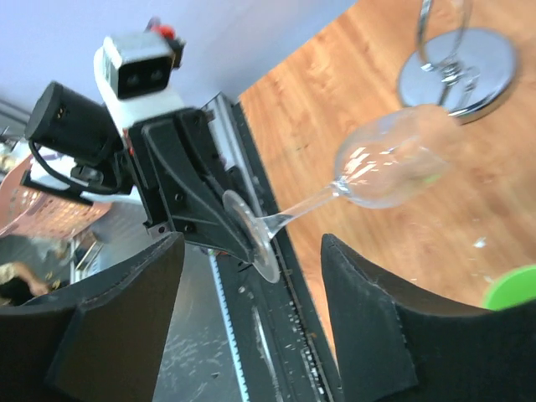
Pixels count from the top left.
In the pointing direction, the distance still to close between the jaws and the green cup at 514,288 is 22 millimeters.
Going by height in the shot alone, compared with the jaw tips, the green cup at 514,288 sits lower.
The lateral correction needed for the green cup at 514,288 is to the right.
